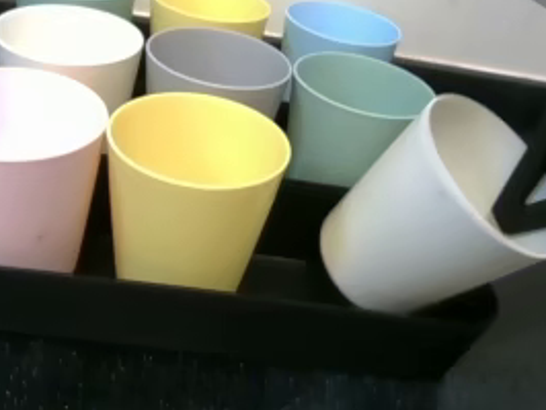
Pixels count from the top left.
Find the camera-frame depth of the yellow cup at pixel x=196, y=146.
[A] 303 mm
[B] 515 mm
A

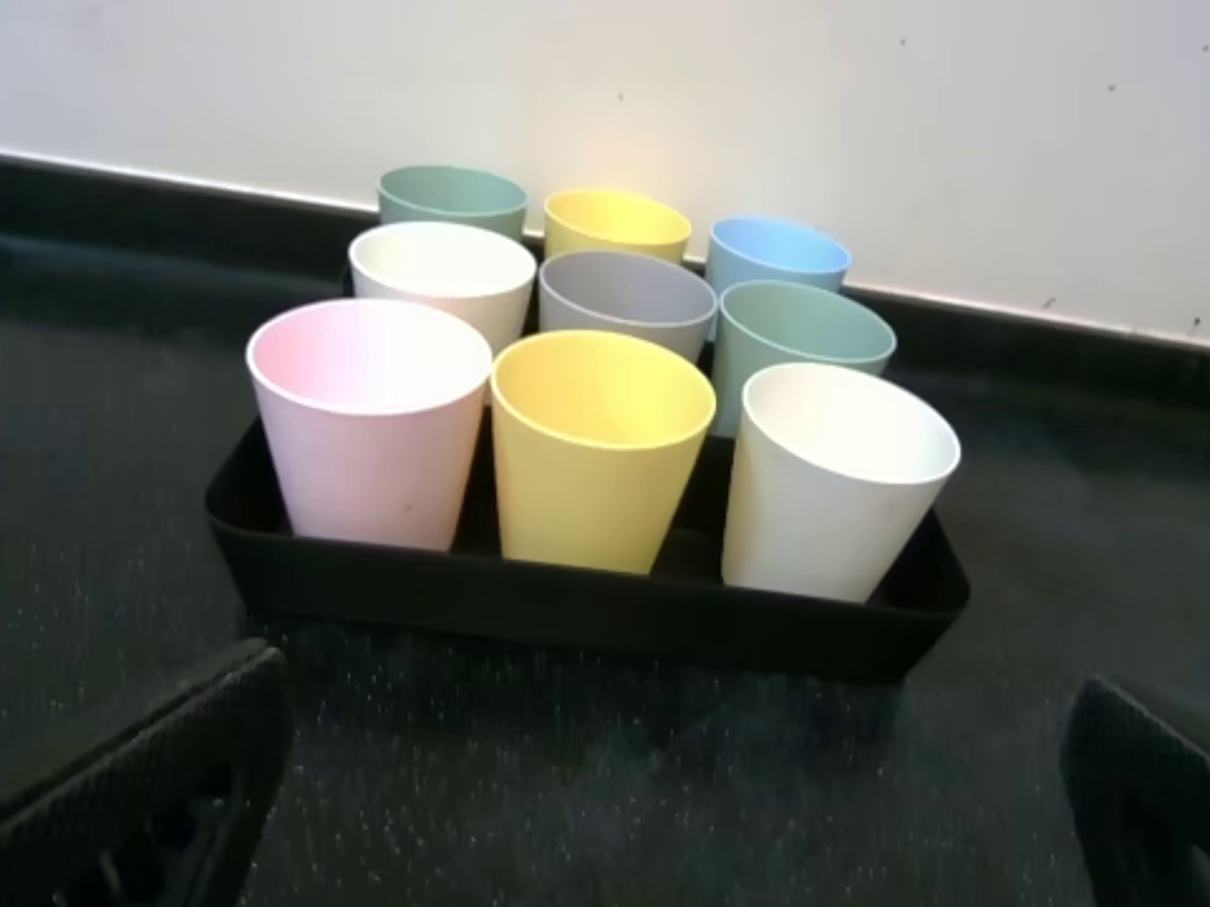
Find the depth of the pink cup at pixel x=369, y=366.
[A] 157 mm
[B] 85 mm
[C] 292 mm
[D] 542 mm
C

